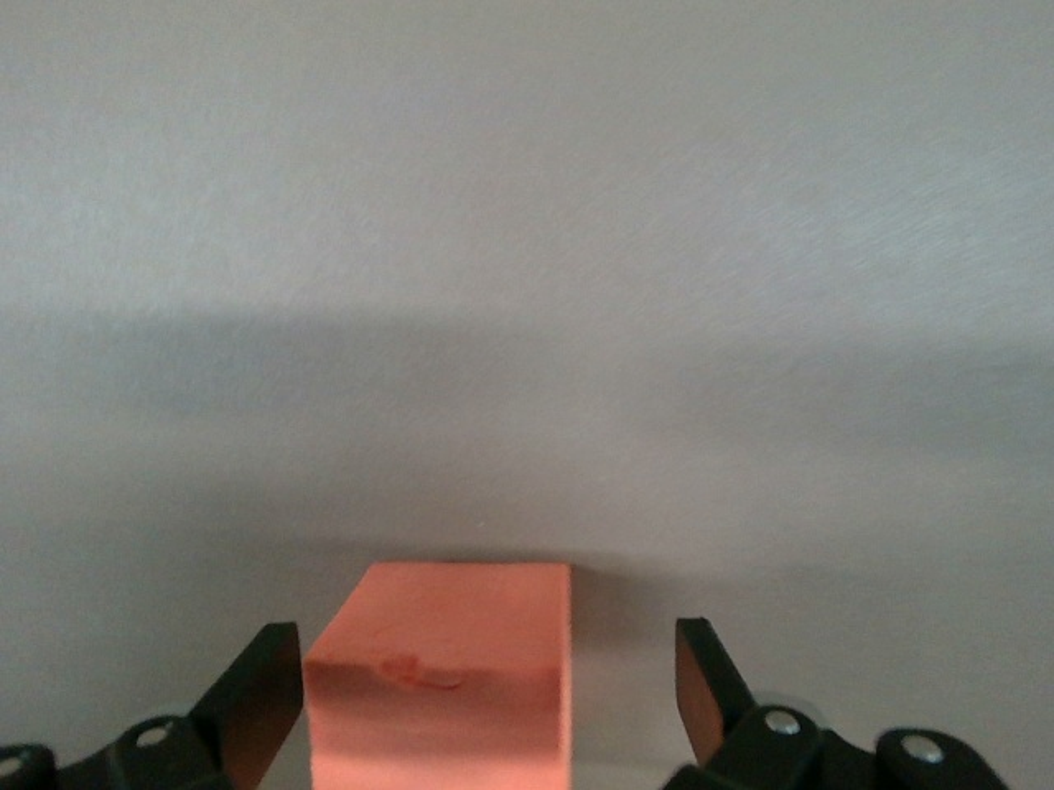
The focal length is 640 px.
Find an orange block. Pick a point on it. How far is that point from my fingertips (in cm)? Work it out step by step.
Where the fingertips would meet: at (489, 629), depth ≈ 16.4 cm
Orange block: at (437, 675), depth ≈ 13.5 cm
Ahead = object depth - fingertip depth = 13.5 - 16.4 = -2.9 cm
Right of the fingertips ≈ -0.9 cm
Down from the fingertips ≈ 0.0 cm
Distance = √(ahead² + right² + down²) = √((-2.9)² + (-0.9)² + 0.0²) = 3.0 cm
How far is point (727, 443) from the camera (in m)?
0.187
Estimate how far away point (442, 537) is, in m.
0.196
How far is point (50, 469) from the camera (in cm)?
19.9
